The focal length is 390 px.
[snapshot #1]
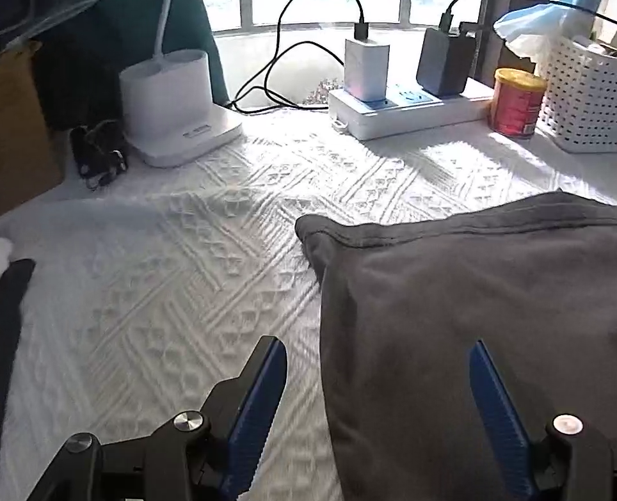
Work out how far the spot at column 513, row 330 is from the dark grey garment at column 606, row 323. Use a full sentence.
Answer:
Taking depth into account, the spot at column 513, row 330 and the dark grey garment at column 606, row 323 are 6.4 cm apart.
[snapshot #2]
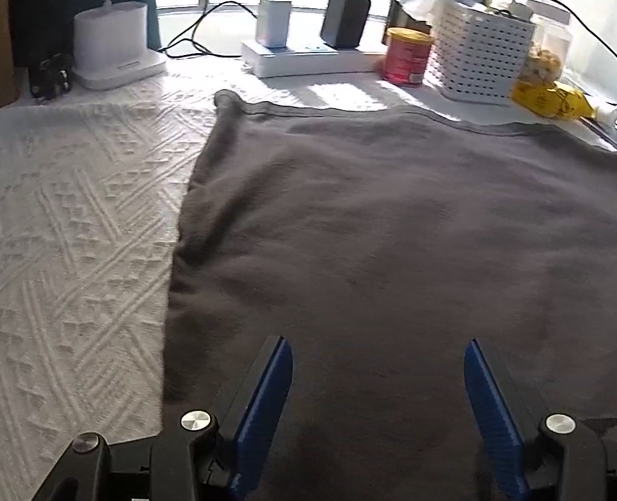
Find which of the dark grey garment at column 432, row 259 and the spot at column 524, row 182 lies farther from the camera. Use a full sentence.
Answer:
Of the pair the dark grey garment at column 432, row 259 and the spot at column 524, row 182, the one farther out is the spot at column 524, row 182.
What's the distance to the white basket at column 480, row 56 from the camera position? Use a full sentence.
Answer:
The white basket at column 480, row 56 appears at a camera distance of 36.6 cm.
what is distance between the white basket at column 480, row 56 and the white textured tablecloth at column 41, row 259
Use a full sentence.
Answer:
In the real scene, the white basket at column 480, row 56 and the white textured tablecloth at column 41, row 259 are separated by 44.0 cm, point to point.
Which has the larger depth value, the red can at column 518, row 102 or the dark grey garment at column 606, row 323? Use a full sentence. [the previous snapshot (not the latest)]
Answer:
Measured from the camera, the farther of the red can at column 518, row 102 and the dark grey garment at column 606, row 323 is the red can.
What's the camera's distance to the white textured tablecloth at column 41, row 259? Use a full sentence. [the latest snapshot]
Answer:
The range from the camera to the white textured tablecloth at column 41, row 259 is 18.3 cm.
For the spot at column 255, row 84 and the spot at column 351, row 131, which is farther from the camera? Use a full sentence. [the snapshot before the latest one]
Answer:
Checking the spot at column 255, row 84 against the spot at column 351, row 131, the farther from the camera turns out to be the spot at column 255, row 84.
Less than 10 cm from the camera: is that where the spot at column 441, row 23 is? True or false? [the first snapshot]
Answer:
false
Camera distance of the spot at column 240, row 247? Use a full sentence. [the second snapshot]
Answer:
From where the picture was taken, the spot at column 240, row 247 is about 19.8 cm away.
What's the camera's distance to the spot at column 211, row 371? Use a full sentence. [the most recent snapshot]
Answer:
The camera depth at the spot at column 211, row 371 is 15.0 cm.
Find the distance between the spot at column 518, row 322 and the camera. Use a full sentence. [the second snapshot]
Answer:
From where the picture was taken, the spot at column 518, row 322 is about 18.0 cm away.
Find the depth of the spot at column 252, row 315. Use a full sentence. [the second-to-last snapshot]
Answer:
Looking through the camera, the spot at column 252, row 315 is about 20.3 cm away.
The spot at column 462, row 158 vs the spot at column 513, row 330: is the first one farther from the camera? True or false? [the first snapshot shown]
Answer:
true
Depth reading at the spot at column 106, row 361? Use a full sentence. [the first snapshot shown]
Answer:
Looking through the camera, the spot at column 106, row 361 is about 18.2 cm away.
